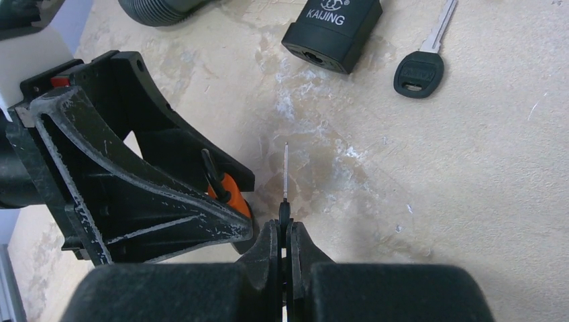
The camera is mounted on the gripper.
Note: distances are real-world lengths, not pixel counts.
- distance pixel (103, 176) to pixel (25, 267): 21.9 in.
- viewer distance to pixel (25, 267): 20.1 in.
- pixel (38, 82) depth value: 5.2 in.
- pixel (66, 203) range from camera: 5.5 in.
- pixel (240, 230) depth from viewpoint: 7.0 in.
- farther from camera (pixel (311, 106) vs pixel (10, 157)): Pixel (311, 106).
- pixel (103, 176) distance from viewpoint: 5.6 in.
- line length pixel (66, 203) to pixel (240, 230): 3.6 in.
